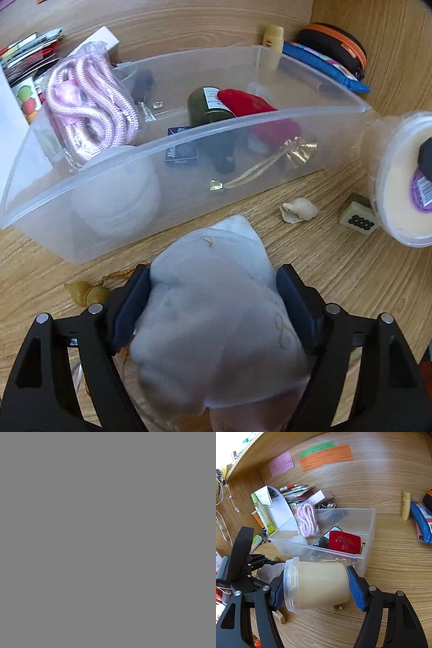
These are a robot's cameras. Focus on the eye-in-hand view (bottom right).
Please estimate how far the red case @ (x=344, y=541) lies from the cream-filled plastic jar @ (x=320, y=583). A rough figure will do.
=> Around 6 in
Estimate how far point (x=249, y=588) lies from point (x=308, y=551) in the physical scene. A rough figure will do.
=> Around 5 in
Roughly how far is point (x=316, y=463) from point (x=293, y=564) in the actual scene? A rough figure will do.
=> Around 15 in
